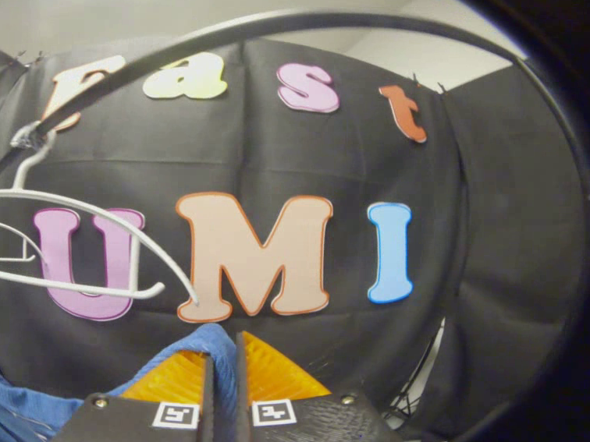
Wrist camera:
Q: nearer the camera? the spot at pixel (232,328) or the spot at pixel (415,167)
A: The spot at pixel (232,328)
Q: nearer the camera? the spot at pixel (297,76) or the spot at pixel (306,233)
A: The spot at pixel (306,233)
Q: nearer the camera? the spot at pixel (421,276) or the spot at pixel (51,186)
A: The spot at pixel (51,186)
